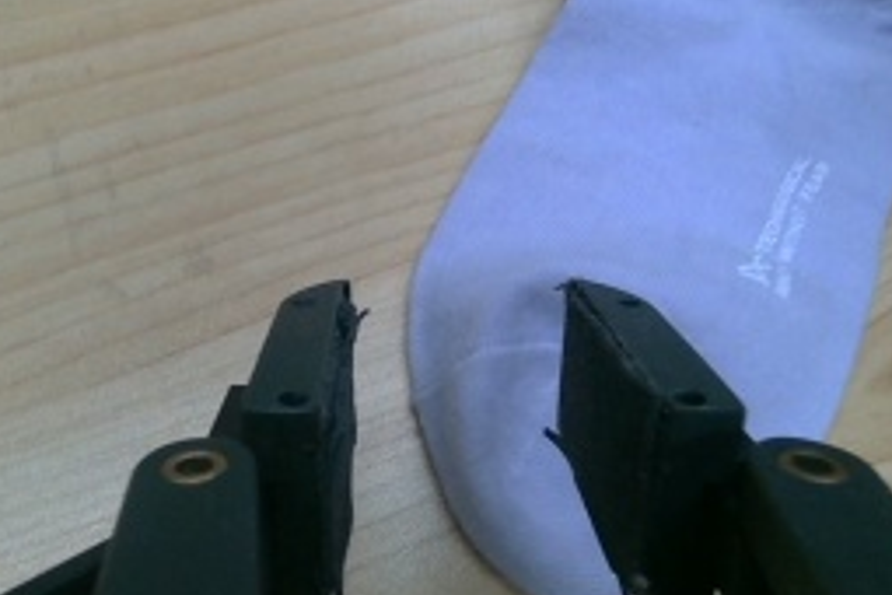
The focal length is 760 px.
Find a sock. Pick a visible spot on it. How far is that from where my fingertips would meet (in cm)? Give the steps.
Where the fingertips would meet: at (446, 351), depth ~ 11.4 cm
Sock: at (683, 176), depth ~ 15.9 cm
Forward = object depth - fingertip depth = 15.9 - 11.4 = 4.5 cm
Right of the fingertips ~ 5.4 cm
Down from the fingertips ~ -3.4 cm
Total distance = sqrt(forward**2 + right**2 + down**2) = sqrt(4.5**2 + 5.4**2 + (-3.4)**2) = 7.8 cm
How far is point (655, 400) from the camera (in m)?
0.074
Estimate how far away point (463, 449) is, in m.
0.125
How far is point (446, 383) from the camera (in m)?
0.131
